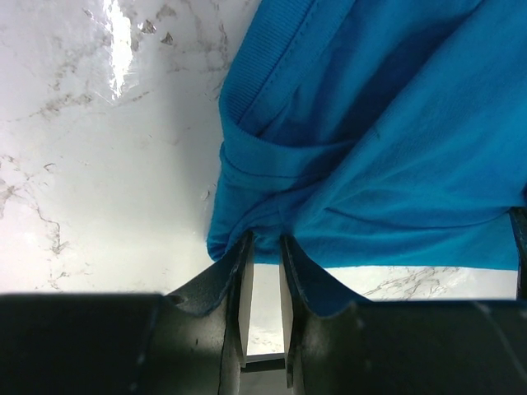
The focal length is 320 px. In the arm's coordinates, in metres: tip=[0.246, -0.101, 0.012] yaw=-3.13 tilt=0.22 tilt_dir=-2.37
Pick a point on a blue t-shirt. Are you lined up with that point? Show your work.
Blue t-shirt: pixel (370, 123)
Going straight down, the gripper lands at: (264, 239)
Gap right in the image ~ 0.039 m
Gap up in the image ~ 0.057 m
Image right, in the arm's axes = (cos(yaw), sin(yaw)) = (cos(-3.13), sin(-3.13)) = (-1.000, -0.012)
Image up, in the arm's axes = (-sin(yaw), cos(yaw)) = (0.012, -1.000)
Move = gap right * image right + gap up * image up = 0.039 * (-1.000, -0.012) + 0.057 * (0.012, -1.000) = (-0.038, -0.057) m
New position = tip + move = (0.246, -0.101) + (-0.038, -0.057) = (0.208, -0.158) m
Distance to move = sqrt((-0.038)**2 + (-0.057)**2) = 0.069 m
Lined up (within 0.02 m)? 0.069 >= 0.02, so no
